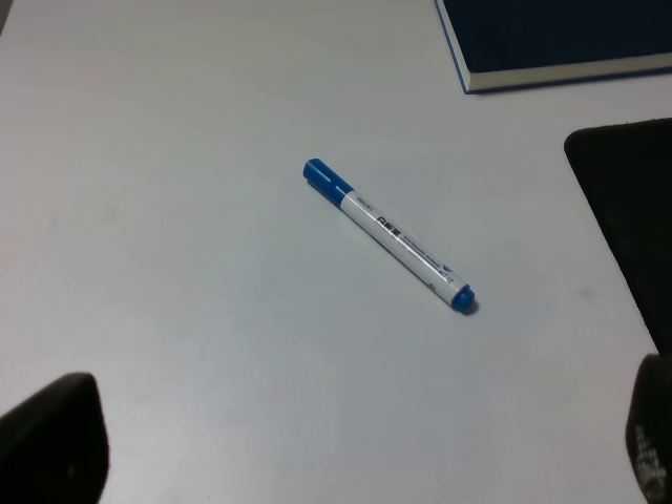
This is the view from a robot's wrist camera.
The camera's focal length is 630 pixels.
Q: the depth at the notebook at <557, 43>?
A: 0.479 metres
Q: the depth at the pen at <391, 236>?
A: 0.383 metres
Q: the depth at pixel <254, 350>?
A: 0.357 metres
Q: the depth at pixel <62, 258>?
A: 0.385 metres
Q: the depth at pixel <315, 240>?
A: 0.397 metres
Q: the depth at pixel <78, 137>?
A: 0.436 metres
